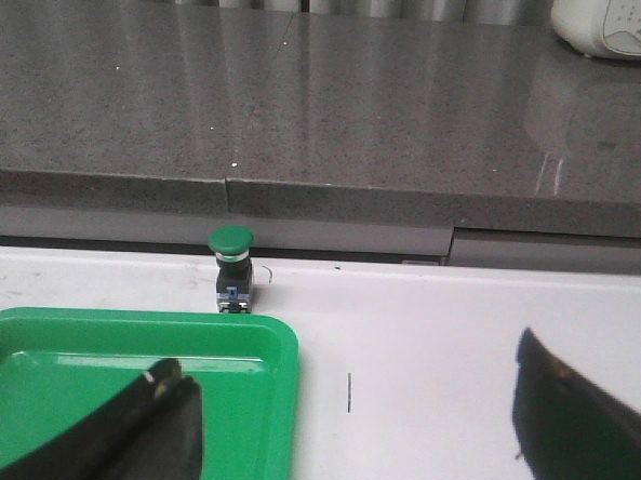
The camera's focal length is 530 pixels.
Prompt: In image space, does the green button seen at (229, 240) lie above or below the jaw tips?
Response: The green button seen at (229, 240) appears above the jaw tips in the image.

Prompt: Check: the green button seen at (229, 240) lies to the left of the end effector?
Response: Yep

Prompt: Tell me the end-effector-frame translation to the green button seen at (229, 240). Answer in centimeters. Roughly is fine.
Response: Go 10 cm left, 8 cm down and 33 cm forward.

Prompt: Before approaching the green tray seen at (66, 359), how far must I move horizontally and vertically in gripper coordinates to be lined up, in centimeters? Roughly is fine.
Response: In the end effector's frame, pointing the fingers straight at the green tray seen at (66, 359) calls for a shift of 23 cm left and 17 cm down.

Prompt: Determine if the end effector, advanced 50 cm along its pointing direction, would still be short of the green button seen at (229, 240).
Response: Nope

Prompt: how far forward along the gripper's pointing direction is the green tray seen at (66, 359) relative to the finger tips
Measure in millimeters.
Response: About 277 mm along the axis.

